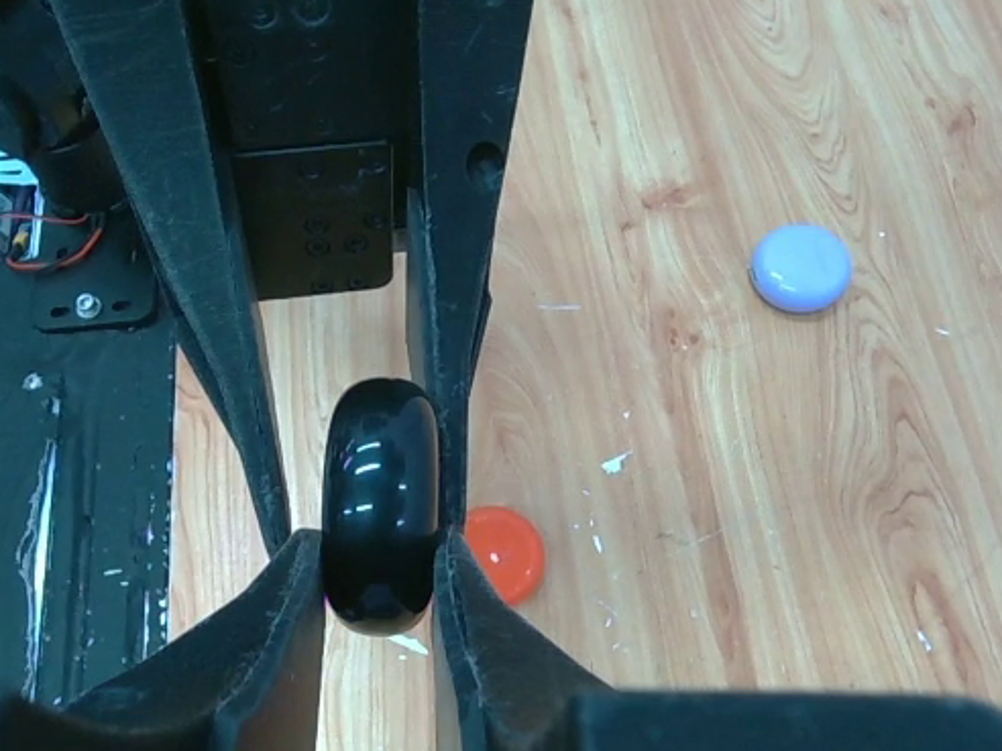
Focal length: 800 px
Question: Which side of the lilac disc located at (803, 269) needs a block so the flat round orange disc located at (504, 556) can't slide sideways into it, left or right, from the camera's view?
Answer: left

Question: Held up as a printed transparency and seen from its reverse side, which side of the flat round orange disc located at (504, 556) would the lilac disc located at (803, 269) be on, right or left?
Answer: left

